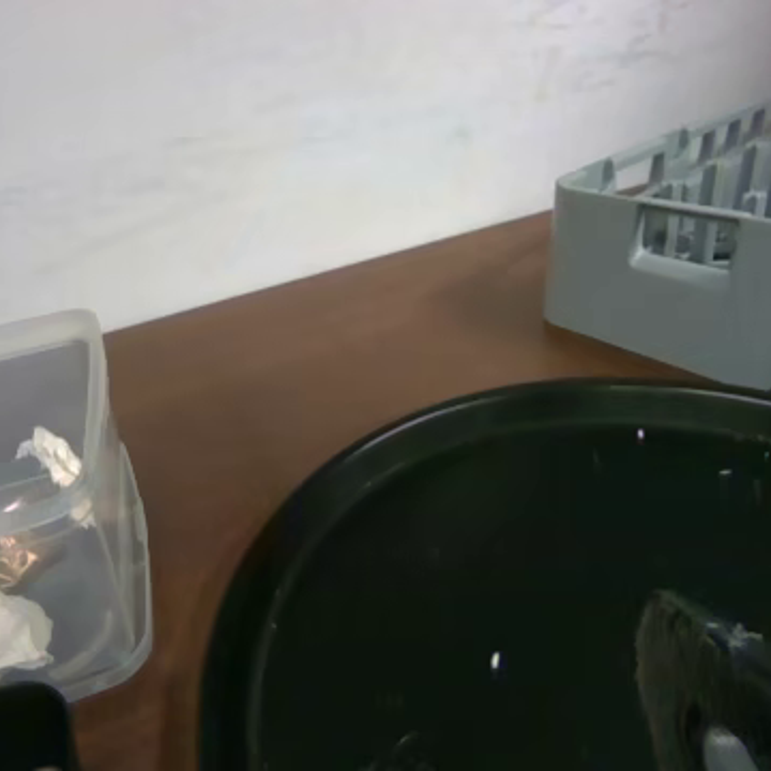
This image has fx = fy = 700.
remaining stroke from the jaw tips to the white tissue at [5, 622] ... 5.7 inches
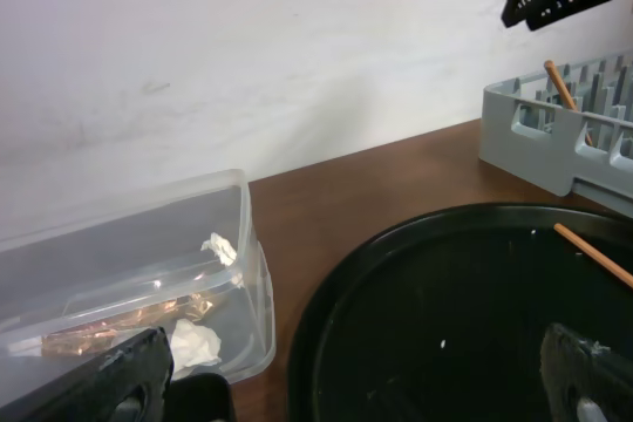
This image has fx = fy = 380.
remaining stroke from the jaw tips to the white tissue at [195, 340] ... 5.7 inches
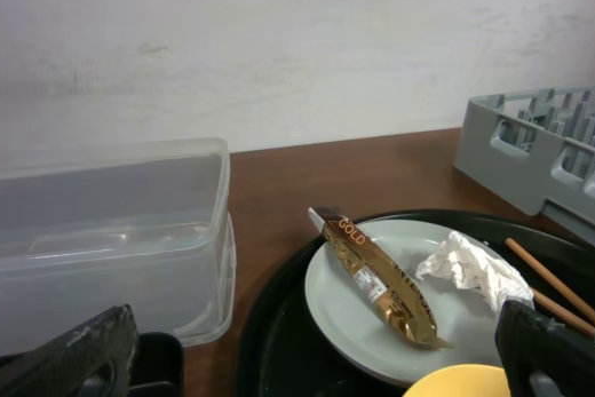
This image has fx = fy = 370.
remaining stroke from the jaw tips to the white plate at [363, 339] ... 5.6 inches
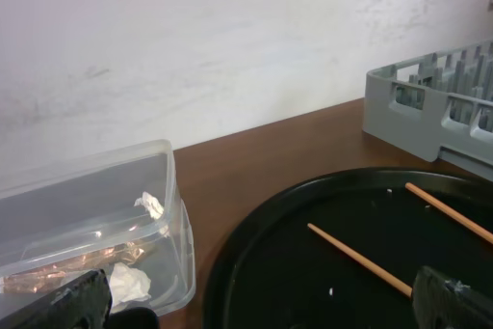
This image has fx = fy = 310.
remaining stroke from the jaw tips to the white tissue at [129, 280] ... 5.7 inches
